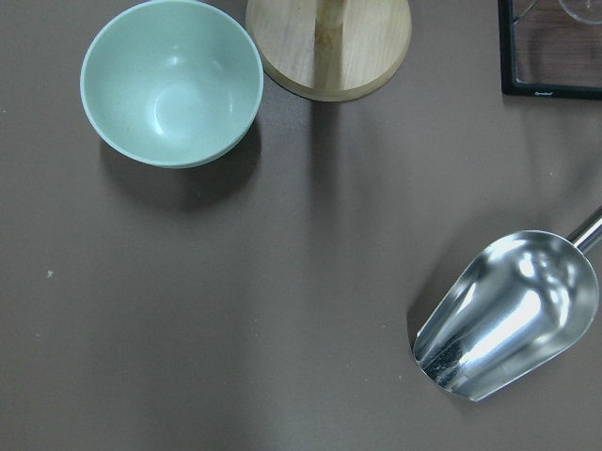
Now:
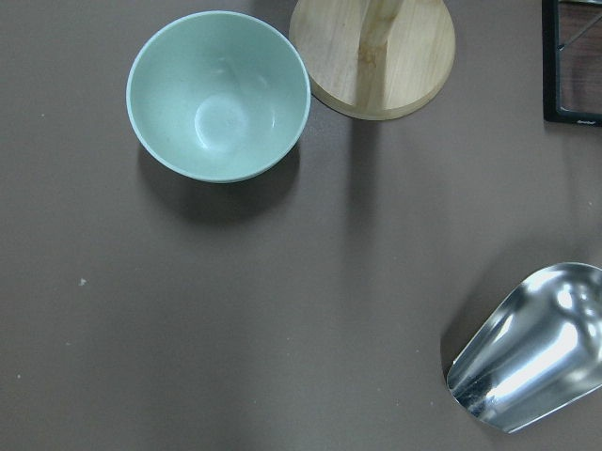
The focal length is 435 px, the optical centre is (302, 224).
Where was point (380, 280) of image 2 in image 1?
[345, 258]
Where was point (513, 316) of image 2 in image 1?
[475, 285]
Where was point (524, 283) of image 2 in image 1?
[485, 252]
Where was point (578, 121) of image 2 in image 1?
[536, 93]
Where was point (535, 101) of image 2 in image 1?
[493, 76]
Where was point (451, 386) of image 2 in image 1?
[418, 359]
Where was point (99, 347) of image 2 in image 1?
[68, 337]
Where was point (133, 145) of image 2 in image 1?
[94, 136]
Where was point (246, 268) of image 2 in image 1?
[212, 252]
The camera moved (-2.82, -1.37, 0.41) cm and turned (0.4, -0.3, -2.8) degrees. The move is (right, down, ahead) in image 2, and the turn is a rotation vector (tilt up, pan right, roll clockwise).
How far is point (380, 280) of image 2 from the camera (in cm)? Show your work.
Match in image 1: (345, 258)
Lens distortion: small
Corrected for the turn = (345, 258) rotated by (-0.4, 0.3, 2.8) degrees = (346, 263)
Parallax in x = 346 - 380 = -34 px
Pixels from centre = 346 - 302 = 44 px
Depth = (focal length * move right - pixels from centre * move ahead) / parallax = (435 * (-2.82) - 44 * 0.41) / (-34) = (-1226.7 - 18.04) / (-34) = -1244.74 / (-34) = 36.6 cm
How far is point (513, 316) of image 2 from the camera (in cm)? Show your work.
Match in image 1: (475, 285)
Lens distortion: small
Corrected for the turn = (475, 285) rotated by (-0.4, 0.3, 2.8) degrees = (475, 297)
Parallax in x = 475 - 513 = -38 px
Pixels from centre = 475 - 302 = 173 px
Depth = (focal length * move right - pixels from centre * move ahead) / parallax = (435 * (-2.82) - 173 * 0.41) / (-38) = (-1226.7 - 70.93) / (-38) = -1297.63 / (-38) = 34.1 cm
